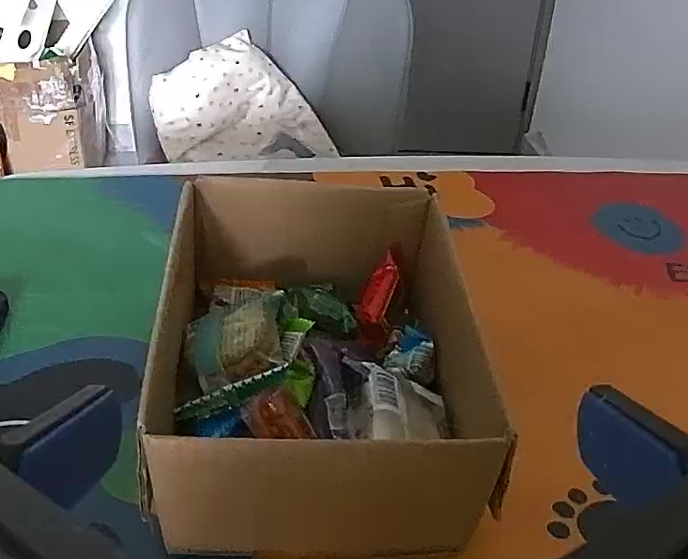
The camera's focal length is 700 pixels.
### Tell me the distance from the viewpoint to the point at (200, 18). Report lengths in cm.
Looks like 107.6 centimeters.

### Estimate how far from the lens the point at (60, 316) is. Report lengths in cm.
Around 45.6 centimeters.

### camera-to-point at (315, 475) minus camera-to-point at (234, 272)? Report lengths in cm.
-17.5 centimeters.

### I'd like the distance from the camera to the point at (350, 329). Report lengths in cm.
I'd estimate 42.5 centimeters.

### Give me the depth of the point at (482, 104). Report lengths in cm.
I'd say 220.9 centimeters.

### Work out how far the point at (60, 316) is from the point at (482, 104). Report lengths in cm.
196.2 centimeters

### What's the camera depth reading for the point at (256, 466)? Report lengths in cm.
I'd estimate 27.1 centimeters.

